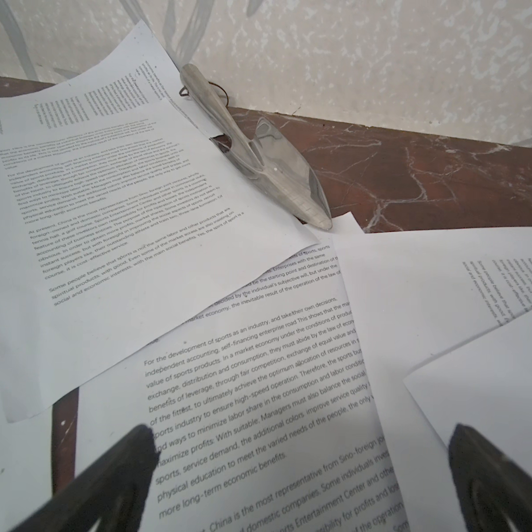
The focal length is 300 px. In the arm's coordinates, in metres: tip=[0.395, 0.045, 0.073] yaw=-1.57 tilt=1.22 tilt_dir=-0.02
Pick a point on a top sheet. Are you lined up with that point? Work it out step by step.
Top sheet: pixel (119, 226)
Where the gripper would land if lowered straight down: (289, 481)
Offset right in the picture ~ -0.140 m
Offset up in the picture ~ 0.162 m
Picture right, in the arm's axes = (cos(yaw), sin(yaw)) = (cos(-1.57), sin(-1.57)) = (0.001, -1.000)
Picture up, in the arm's axes = (-sin(yaw), cos(yaw)) = (1.000, 0.001)
Move = offset right * picture right + offset up * picture up = -0.140 * (0.001, -1.000) + 0.162 * (1.000, 0.001) = (0.162, 0.140) m
Goal = tip + move = (0.395, 0.045) + (0.162, 0.140) = (0.557, 0.185) m
Length of the move = sqrt(0.162**2 + 0.140**2) = 0.214 m
Lined up (within 0.02 m)? 0.214 >= 0.02, so no
